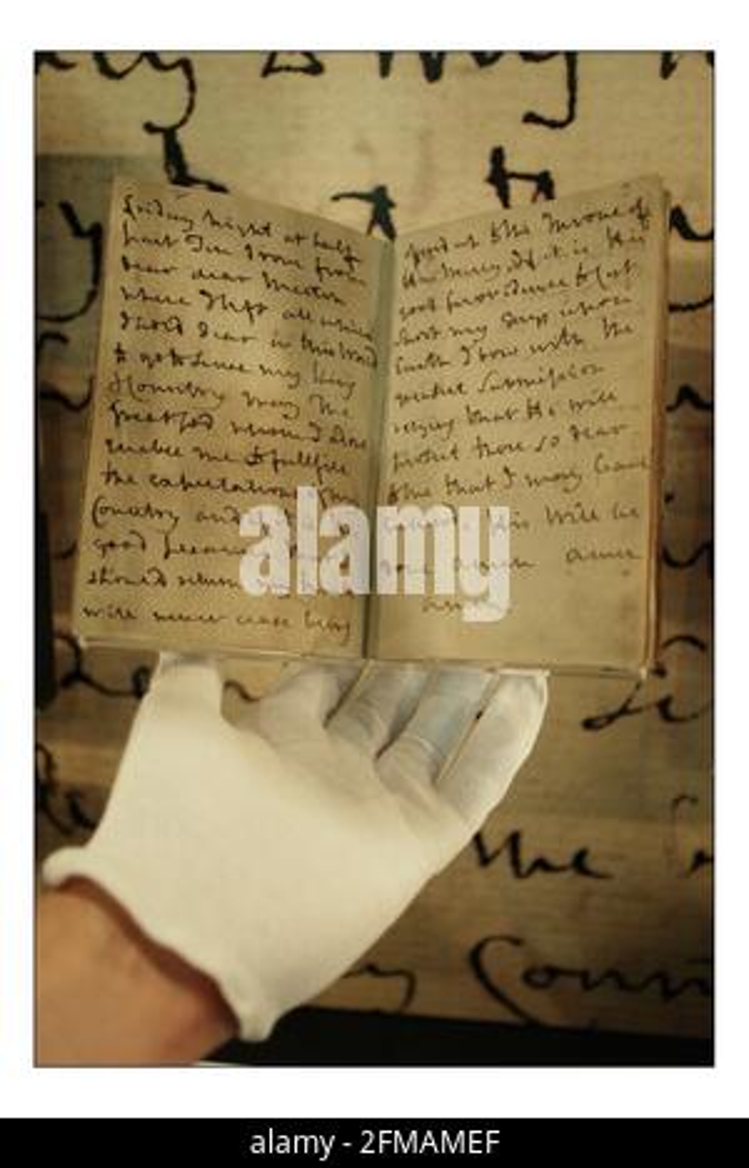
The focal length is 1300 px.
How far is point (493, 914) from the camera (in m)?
0.527
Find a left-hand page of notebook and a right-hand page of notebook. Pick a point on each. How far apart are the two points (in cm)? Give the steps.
Left-hand page of notebook: pixel (220, 418), depth ≈ 44.8 cm
Right-hand page of notebook: pixel (535, 420), depth ≈ 44.8 cm
Difference across the image ≈ 10.9 cm
Depth difference = 44.8 - 44.8 = 0.0 cm
Straight-line distance = √(difference across the image² + depth difference²) = √(10.9² + 0.0²) = 10.9 cm
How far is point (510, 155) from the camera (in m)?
0.482
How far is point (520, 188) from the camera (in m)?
0.482
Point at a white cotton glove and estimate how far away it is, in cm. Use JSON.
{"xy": [295, 817], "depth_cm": 45.4}
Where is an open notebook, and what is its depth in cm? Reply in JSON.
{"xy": [380, 418], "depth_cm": 46.5}
